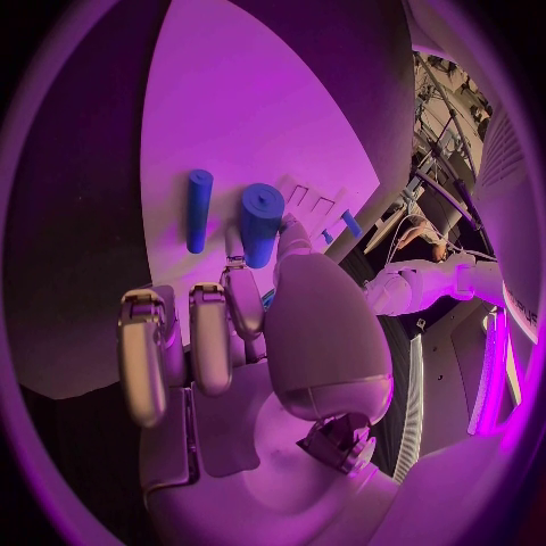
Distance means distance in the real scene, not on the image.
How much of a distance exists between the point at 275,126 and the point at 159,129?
0.237 ft

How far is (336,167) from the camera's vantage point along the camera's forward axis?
0.15 m

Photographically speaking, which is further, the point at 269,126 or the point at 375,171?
the point at 375,171

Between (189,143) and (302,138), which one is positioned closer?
(189,143)

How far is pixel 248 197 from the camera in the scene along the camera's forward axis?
10.5cm

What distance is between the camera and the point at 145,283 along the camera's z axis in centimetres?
11.4

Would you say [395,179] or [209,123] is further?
[395,179]

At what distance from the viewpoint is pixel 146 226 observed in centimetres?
8.1

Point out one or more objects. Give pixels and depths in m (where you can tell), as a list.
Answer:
- thinner blue rod (200, 209): 0.083 m
- upright blue cylinder (261, 223)

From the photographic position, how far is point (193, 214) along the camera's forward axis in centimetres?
8.4

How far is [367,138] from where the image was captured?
0.14 meters

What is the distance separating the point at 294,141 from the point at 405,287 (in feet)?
1.25

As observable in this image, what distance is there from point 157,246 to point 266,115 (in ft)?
0.35

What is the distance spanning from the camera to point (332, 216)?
0.772 ft

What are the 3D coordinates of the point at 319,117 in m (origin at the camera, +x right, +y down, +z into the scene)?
(0.040, -0.100, 0.096)

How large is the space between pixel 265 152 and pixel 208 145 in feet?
0.14

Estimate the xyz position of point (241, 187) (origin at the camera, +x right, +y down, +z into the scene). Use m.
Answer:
(-0.021, -0.052, 0.109)

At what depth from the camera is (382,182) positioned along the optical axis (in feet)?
0.94
